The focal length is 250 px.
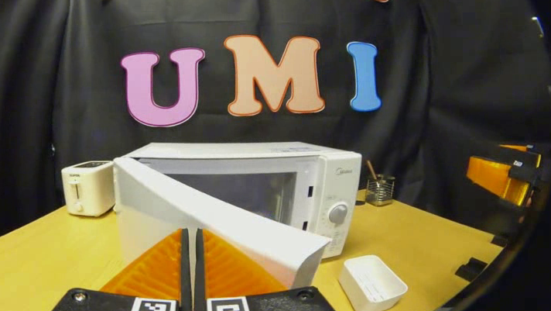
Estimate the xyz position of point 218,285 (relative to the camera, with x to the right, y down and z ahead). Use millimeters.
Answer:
(-18, 64, 92)

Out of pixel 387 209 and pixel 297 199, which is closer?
pixel 297 199

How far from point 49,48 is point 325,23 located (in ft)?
3.565

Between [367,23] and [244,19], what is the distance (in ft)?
1.760

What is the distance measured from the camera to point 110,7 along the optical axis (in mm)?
649

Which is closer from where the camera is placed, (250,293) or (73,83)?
(250,293)

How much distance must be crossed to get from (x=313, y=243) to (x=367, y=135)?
880 mm

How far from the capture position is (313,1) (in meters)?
0.806

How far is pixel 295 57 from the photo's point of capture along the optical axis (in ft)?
2.625

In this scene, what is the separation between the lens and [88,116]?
2.271 ft

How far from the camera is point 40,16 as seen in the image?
44.7cm

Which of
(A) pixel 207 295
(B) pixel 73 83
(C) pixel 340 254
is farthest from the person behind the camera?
(B) pixel 73 83

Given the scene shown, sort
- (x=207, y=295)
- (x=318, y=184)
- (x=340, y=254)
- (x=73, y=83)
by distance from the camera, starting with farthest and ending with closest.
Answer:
(x=73, y=83), (x=340, y=254), (x=318, y=184), (x=207, y=295)

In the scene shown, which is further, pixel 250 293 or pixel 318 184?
pixel 318 184

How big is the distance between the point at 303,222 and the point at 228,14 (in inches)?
30.88

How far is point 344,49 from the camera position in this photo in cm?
85.6

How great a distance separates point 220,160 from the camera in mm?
355

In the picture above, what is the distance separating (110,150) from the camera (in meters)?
0.739

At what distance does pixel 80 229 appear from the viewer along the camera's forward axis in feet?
1.472

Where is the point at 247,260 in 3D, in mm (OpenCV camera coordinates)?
(-10, 60, 115)

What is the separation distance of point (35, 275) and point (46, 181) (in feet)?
1.954

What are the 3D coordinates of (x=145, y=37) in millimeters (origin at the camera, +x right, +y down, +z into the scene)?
(-436, -476, 693)

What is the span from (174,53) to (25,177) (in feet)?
2.357
